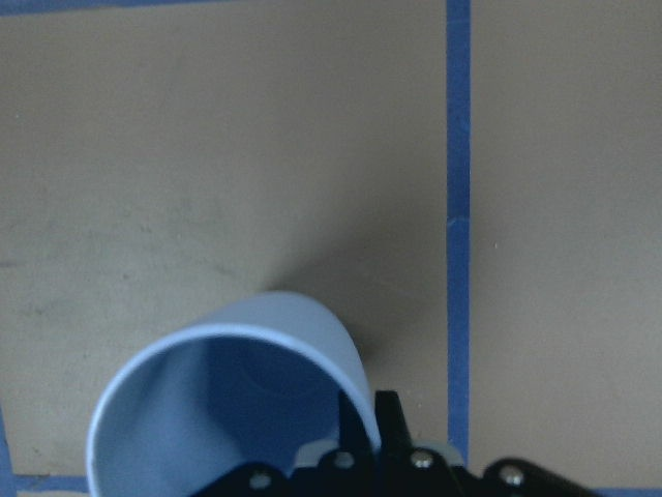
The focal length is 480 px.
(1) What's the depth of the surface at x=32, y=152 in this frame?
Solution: Roughly 22.4 centimetres
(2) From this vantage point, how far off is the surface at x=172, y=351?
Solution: Roughly 17.1 centimetres
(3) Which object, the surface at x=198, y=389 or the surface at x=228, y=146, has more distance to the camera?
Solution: The surface at x=228, y=146
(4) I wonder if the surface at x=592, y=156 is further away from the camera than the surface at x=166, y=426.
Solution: Yes
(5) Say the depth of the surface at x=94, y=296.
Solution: Roughly 23.4 centimetres
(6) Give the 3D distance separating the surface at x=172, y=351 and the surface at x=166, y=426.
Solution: Roughly 2.5 centimetres
